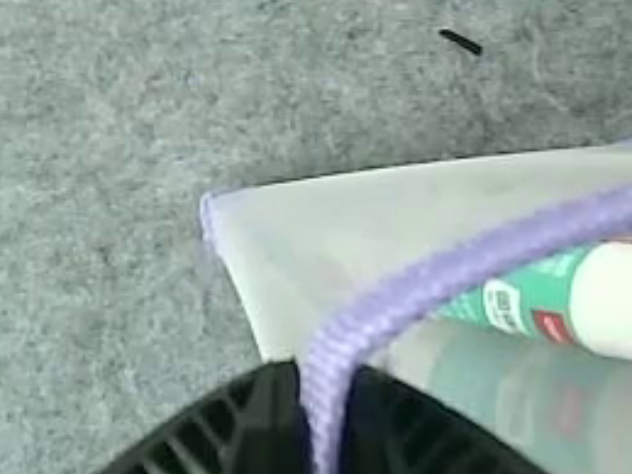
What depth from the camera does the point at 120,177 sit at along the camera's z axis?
0.32 meters

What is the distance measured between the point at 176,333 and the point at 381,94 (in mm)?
90

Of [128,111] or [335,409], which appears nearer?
[335,409]

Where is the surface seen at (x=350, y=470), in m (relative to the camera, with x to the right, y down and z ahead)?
(0.004, 0.027, 0.128)

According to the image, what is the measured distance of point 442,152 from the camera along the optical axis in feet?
1.03

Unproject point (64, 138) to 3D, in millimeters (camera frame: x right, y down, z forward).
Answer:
(-73, -29, 327)

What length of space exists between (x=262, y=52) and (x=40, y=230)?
8.2cm

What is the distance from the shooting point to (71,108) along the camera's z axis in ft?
1.07

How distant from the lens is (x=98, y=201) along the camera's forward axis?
1.065 feet

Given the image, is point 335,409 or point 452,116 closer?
point 335,409

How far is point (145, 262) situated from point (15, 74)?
0.07m

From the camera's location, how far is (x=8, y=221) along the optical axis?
0.33 m

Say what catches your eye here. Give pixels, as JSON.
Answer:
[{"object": "glue stick", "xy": [594, 306]}]

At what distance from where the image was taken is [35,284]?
324 millimetres

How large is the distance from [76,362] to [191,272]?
4.1 cm

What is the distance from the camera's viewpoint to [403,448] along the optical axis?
117 millimetres

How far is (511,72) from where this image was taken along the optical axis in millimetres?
312
